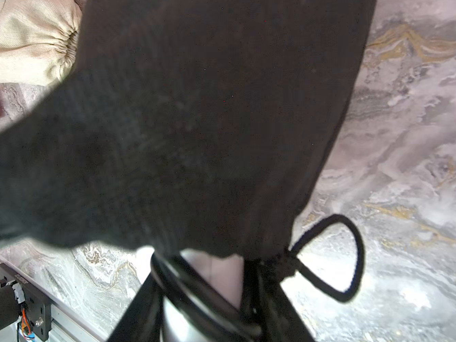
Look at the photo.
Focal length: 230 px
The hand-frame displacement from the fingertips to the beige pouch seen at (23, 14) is 21.0 centimetres left, 9.9 centimetres up and 23.1 centimetres forward.
